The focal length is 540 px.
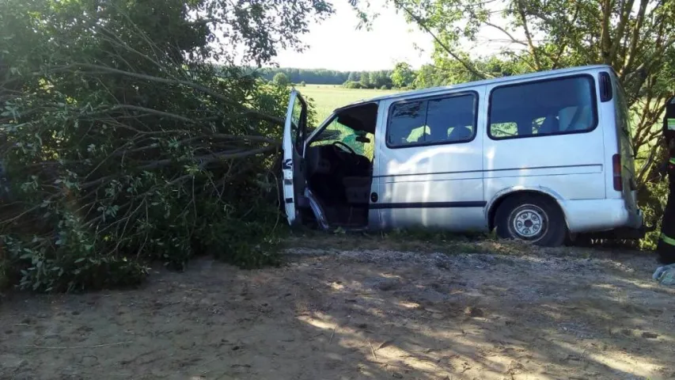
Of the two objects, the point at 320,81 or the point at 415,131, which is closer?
the point at 415,131

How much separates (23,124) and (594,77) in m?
5.64

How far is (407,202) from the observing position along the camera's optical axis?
646 centimetres

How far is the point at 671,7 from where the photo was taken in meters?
8.17

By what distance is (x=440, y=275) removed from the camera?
493 cm

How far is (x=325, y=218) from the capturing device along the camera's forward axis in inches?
270

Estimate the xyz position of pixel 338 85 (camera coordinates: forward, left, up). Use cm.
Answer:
(2425, -4, 467)

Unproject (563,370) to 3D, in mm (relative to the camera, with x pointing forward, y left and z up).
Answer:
(3133, -1308, -1048)

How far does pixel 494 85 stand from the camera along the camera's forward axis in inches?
239

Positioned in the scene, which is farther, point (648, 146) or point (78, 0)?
point (648, 146)

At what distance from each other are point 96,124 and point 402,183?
349 centimetres

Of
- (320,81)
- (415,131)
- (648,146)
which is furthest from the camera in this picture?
(320,81)

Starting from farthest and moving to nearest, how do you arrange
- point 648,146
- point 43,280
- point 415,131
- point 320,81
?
point 320,81, point 648,146, point 415,131, point 43,280

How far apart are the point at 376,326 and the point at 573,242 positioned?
3.21 m

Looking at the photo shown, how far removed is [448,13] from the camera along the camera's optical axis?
9891 mm

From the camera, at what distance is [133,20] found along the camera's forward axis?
21.8 ft

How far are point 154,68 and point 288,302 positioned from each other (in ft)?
12.8

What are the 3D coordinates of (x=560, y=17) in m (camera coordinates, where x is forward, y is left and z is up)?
(9.02, -3.72, 2.88)

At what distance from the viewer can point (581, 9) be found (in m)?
8.88

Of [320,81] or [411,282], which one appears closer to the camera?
[411,282]

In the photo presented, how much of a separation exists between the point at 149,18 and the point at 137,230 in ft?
9.87

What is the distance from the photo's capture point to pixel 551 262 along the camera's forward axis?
5203 millimetres

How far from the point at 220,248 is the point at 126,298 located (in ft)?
3.87
